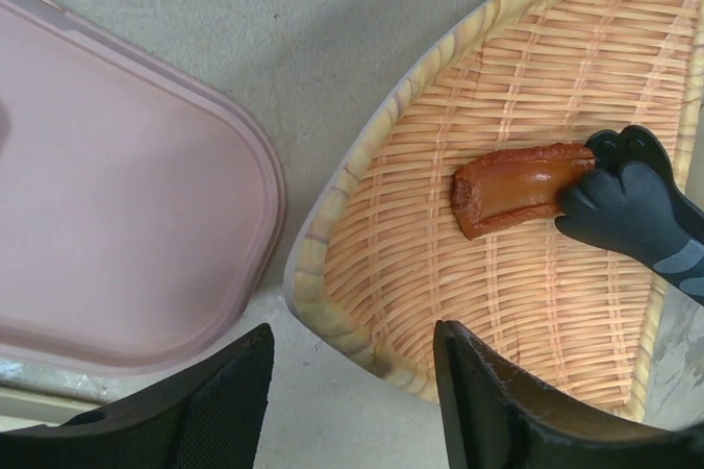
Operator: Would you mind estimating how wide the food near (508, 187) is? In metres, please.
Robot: 0.031 meters
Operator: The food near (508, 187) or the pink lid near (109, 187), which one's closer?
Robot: the pink lid
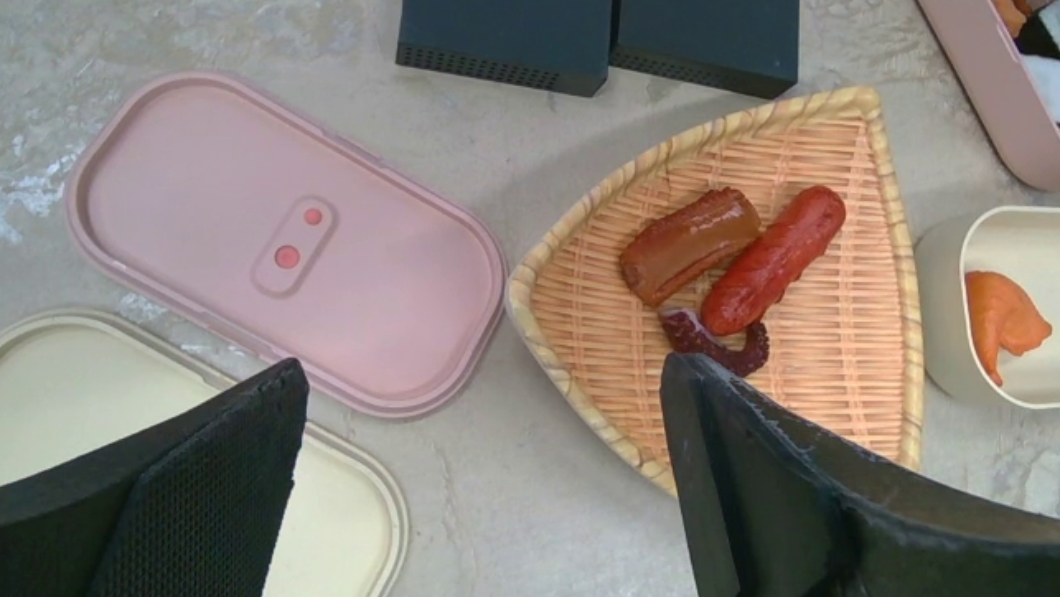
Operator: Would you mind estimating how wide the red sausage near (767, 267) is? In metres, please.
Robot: 0.025 meters
